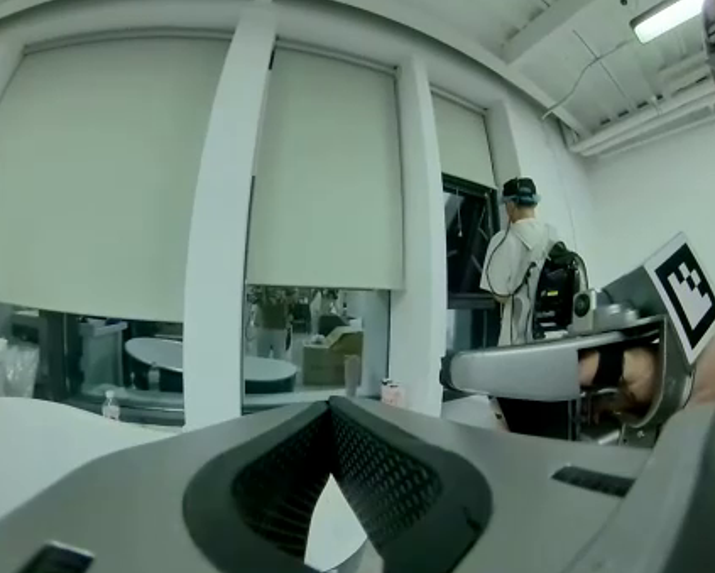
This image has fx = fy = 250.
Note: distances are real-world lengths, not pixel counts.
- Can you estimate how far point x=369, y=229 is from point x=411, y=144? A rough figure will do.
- roughly 55 cm
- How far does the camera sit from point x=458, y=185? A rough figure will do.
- 159 cm or so.
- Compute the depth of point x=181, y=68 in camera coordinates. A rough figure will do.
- The depth is 87 cm.
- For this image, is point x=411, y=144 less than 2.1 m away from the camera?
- Yes.
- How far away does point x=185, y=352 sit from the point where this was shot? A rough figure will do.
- 77 cm from the camera.
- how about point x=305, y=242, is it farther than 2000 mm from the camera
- No.
